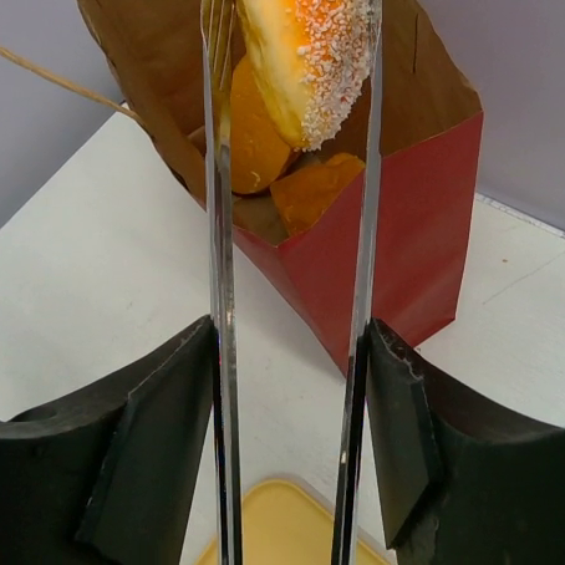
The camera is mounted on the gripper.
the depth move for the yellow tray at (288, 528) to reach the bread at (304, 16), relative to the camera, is closer
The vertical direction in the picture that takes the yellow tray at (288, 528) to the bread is up.
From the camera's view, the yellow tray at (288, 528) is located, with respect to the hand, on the left.
